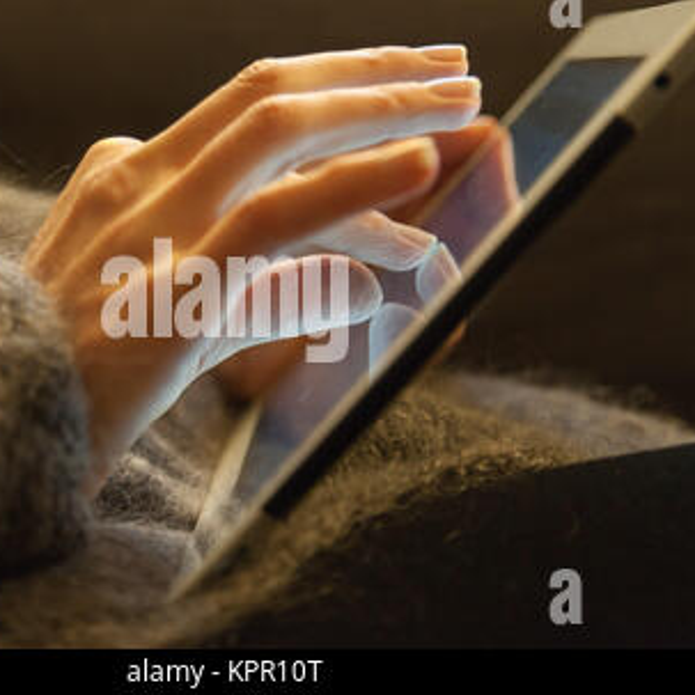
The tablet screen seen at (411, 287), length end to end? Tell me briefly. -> The span of the tablet screen seen at (411, 287) along its longest direction is 197mm.
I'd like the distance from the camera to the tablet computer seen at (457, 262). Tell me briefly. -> The tablet computer seen at (457, 262) lies at roughly 429mm from the camera.
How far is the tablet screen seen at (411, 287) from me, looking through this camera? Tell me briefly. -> Measured from the camera, the tablet screen seen at (411, 287) is 459mm away.
